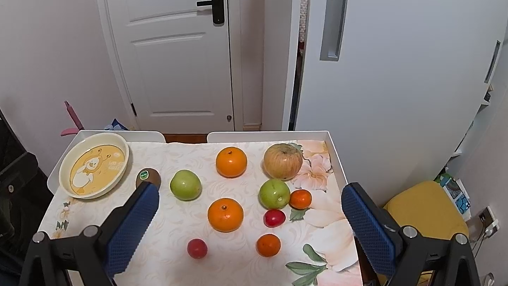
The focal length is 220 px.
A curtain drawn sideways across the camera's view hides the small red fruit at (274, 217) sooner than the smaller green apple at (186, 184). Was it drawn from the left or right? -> Right.
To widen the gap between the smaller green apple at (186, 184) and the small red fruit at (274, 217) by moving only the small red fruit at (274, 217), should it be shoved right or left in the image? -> Right.
